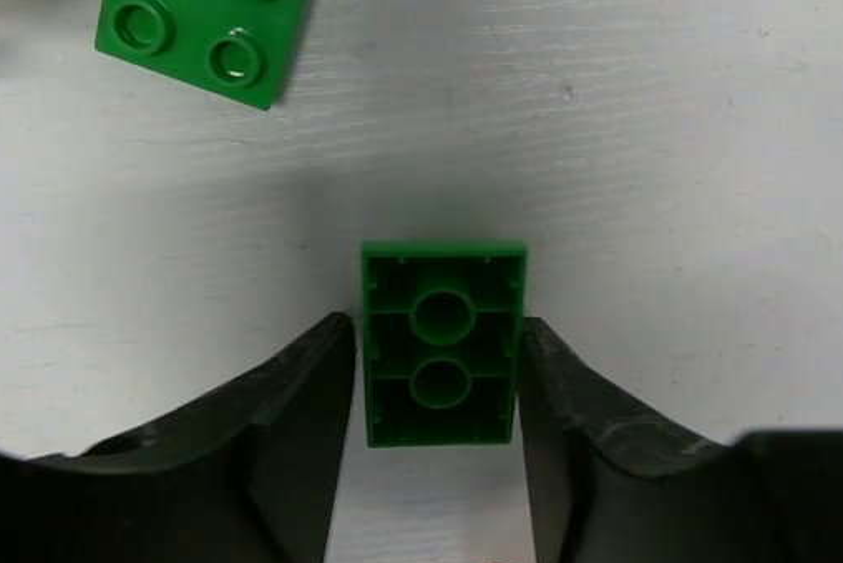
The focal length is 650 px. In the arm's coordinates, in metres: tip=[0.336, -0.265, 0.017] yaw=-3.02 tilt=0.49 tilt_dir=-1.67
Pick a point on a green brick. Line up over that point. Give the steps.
Green brick: at (442, 301)
Spot straight below the gripper: (433, 330)
Offset right in the picture: about 0.002 m
Offset up in the picture: about 0.013 m
Picture right, in the arm's axes = (cos(yaw), sin(yaw)) = (cos(-3.02), sin(-3.02)) = (-0.993, -0.121)
Picture up, in the arm's axes = (-sin(yaw), cos(yaw)) = (0.121, -0.993)
Move = offset right * picture right + offset up * picture up = 0.002 * (-0.993, -0.121) + 0.013 * (0.121, -0.993) = (0.000, -0.013) m
Target = tip + move = (0.336, -0.265) + (0.000, -0.013) = (0.336, -0.278) m
Distance to move = sqrt(0.000^2 + (-0.013)^2) = 0.013 m
Already lined up (within 0.02 m)? 0.013 < 0.02, so yes
